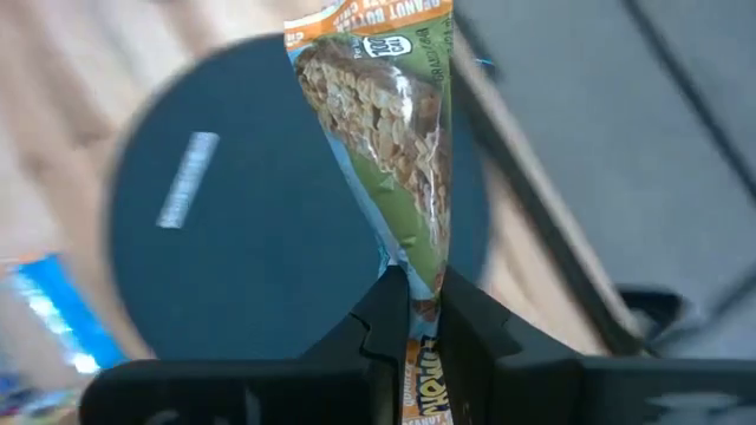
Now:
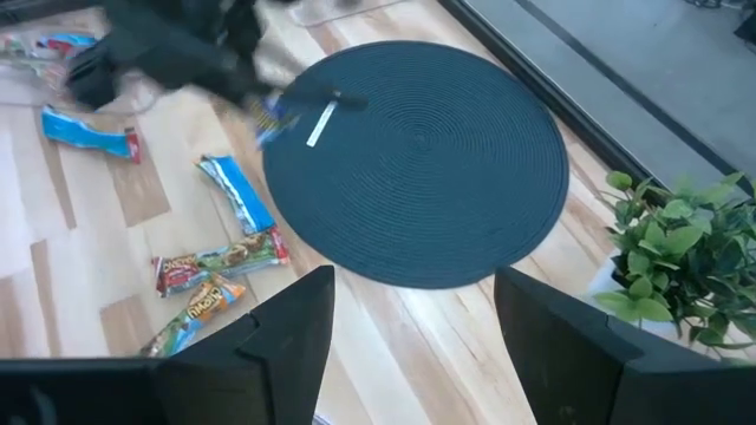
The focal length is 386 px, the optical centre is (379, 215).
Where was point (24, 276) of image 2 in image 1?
out of view
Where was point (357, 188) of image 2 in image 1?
[231, 293]
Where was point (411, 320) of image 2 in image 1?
out of view
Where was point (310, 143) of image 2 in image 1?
[169, 224]
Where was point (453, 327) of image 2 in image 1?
out of view
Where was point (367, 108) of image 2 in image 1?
[249, 161]
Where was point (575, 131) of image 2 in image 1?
[515, 191]
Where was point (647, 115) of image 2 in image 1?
[630, 23]
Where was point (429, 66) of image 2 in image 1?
hidden
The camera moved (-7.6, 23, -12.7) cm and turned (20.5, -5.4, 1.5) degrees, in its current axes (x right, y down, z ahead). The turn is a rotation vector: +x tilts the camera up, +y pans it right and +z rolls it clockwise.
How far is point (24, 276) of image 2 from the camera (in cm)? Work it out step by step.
Match in image 1: out of view, so can't triangulate
Depth ~ 37.3 cm
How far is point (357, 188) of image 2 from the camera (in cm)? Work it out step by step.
Match in image 1: (231, 293)
Lens distortion: small
Corrected for the turn = (231, 293) rotated by (-20.5, 5.4, -1.5) degrees = (257, 454)
Parallax in y = 454 - 188 = 266 px
Pixels from centre = 454 - 215 = 239 px
Depth = (focal length * move down - pixels from centre * move ahead) / parallax = (386 * 23 - 239 * (-12.7)) / 266 = (8878 - (-3035.3)) / 266 = 11913.3 / 266 = 44.8 cm
